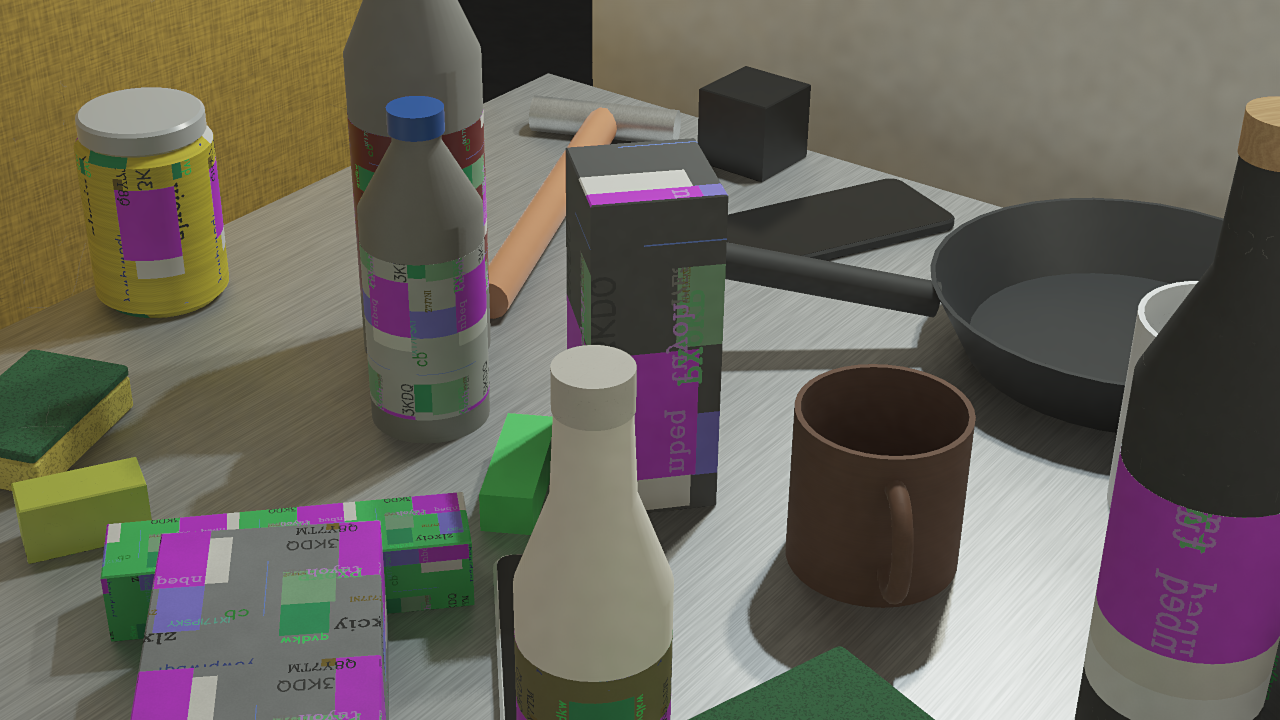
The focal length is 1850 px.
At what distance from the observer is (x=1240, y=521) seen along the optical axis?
71.0cm

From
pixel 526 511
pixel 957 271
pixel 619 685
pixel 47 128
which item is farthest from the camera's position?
pixel 47 128

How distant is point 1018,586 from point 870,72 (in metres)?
0.584

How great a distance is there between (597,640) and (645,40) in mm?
925

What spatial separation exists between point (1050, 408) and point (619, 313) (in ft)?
0.939

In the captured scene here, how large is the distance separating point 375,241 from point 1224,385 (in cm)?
45.6

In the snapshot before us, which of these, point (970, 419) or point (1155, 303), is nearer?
point (970, 419)

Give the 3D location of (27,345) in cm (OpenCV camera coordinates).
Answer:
(-36.7, -0.9, 110.9)

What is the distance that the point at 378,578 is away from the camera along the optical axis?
81.2 centimetres

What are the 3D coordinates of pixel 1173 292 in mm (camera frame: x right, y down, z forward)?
(275, -35, 954)

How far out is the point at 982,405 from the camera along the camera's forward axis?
3.489ft

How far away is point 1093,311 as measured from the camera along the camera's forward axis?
1153mm

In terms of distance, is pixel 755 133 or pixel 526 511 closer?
pixel 526 511

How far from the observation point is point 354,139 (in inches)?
40.52

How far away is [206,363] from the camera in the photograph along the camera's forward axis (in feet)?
3.588

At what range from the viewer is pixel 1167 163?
1283mm

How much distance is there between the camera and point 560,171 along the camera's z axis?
50.08 inches
